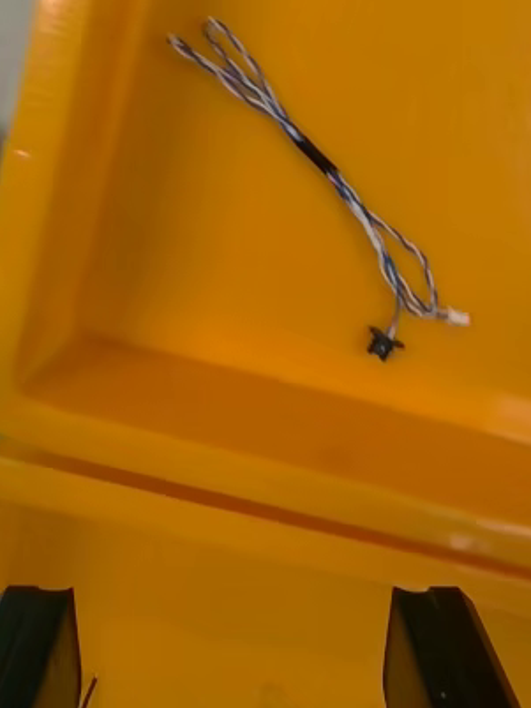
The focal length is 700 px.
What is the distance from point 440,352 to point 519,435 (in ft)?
0.17

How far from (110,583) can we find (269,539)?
111 mm

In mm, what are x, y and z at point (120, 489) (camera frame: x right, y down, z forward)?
(-47, 44, 232)

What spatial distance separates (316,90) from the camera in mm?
253

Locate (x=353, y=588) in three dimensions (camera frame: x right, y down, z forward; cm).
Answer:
(3.8, 10.2, 32.1)

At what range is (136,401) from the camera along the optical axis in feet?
0.80

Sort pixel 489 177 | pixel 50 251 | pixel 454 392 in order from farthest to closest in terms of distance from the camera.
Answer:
pixel 454 392 > pixel 489 177 > pixel 50 251

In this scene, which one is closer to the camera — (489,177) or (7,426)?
(7,426)

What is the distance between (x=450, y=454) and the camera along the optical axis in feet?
0.90

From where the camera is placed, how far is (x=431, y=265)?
27.6 centimetres

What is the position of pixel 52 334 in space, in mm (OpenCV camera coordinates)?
(-79, -7, 256)

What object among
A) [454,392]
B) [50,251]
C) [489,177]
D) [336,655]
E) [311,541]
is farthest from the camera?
[336,655]

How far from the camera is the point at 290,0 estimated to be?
0.797 ft

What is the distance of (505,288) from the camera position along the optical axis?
0.919 ft

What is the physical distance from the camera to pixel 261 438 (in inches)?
9.62

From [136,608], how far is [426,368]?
16.5cm

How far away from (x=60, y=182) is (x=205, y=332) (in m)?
0.10

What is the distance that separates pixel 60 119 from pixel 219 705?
27.2 centimetres

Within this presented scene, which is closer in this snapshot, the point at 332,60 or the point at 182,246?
the point at 332,60

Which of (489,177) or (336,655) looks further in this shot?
(336,655)

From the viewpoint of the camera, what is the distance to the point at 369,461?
0.821ft

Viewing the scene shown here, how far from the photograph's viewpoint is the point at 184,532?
23.7 cm

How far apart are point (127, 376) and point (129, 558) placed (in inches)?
3.83
